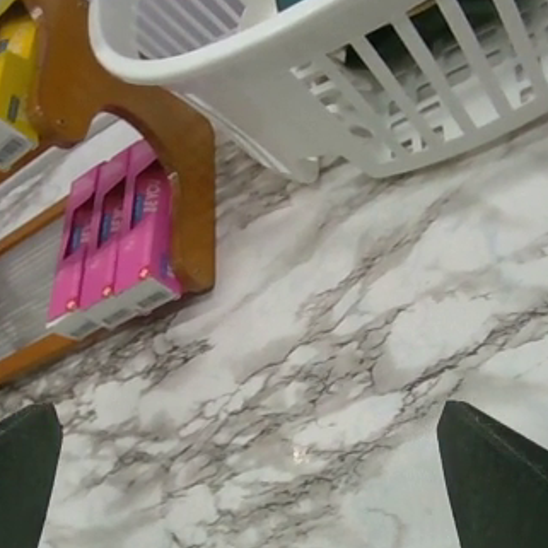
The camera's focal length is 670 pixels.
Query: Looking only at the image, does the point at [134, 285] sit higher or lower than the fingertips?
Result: higher
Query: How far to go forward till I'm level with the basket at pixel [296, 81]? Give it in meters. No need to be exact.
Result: 0.25 m
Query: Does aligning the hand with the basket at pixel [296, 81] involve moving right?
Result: yes
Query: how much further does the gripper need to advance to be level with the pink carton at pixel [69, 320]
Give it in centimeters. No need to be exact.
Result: 26 cm
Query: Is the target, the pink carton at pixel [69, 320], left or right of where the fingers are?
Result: left
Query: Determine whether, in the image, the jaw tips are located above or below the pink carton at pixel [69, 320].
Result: below
